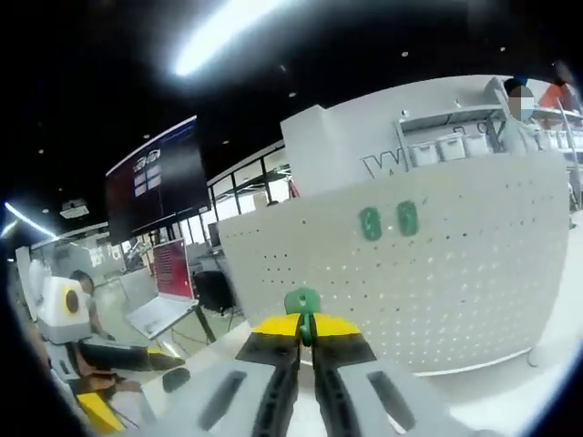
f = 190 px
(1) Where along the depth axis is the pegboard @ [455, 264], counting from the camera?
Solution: 0.195 m.
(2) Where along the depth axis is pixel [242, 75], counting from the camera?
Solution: 1.662 m.
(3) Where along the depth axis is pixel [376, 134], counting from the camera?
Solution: 2.408 m.
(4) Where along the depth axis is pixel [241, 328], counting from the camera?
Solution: 0.588 m.
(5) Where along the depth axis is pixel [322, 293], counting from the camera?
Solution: 0.311 m.
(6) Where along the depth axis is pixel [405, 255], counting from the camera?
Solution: 0.231 m.
